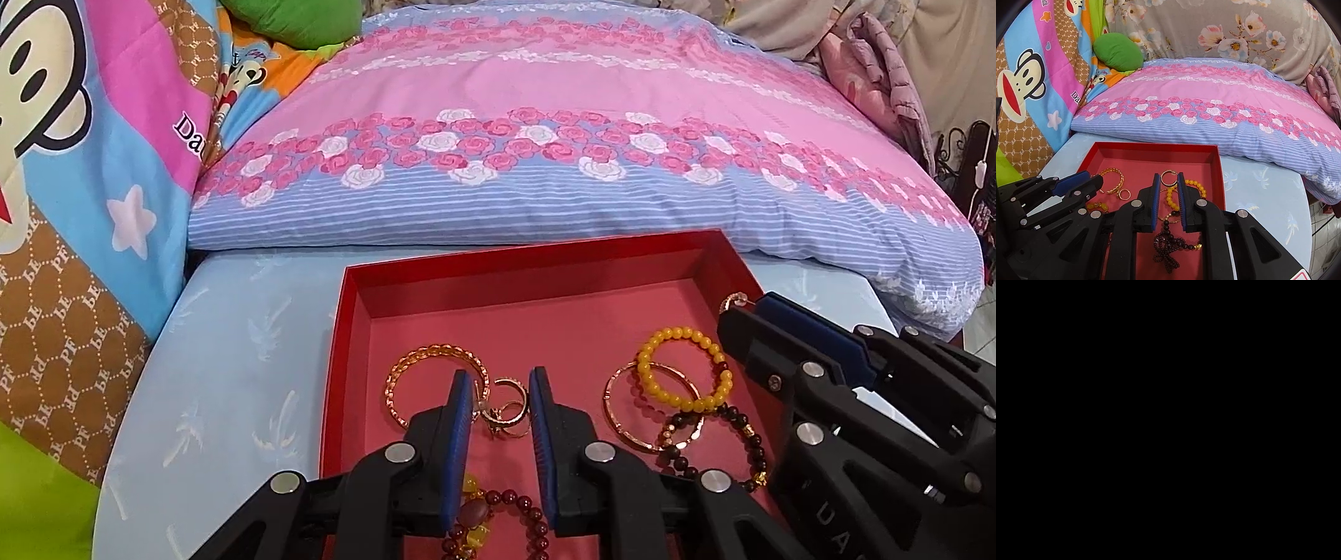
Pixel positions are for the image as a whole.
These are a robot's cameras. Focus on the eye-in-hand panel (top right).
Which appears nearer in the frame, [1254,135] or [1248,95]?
[1254,135]

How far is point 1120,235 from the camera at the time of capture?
51mm

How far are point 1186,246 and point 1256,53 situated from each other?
107.3 cm

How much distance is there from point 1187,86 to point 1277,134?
1.113 ft

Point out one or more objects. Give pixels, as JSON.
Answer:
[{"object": "small ring", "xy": [1121, 195]}, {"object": "dark bead strand", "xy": [1166, 245]}]

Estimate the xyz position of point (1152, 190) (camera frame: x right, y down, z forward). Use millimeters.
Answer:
(-12, 34, 94)

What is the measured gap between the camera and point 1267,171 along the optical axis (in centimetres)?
21.0

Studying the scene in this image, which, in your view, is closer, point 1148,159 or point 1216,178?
point 1216,178

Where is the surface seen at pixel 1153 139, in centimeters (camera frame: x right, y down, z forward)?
(-3.3, -1.1, 28.2)

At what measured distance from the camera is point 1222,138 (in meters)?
0.242

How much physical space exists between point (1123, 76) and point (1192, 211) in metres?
0.715

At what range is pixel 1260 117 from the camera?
0.290m

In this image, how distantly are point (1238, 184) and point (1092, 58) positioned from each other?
0.807 m

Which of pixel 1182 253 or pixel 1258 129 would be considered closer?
pixel 1182 253

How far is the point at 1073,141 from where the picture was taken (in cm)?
34.5

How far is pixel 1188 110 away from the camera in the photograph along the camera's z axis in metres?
0.329

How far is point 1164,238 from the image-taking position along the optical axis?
5.96 inches

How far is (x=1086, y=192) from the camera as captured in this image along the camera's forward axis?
105 millimetres
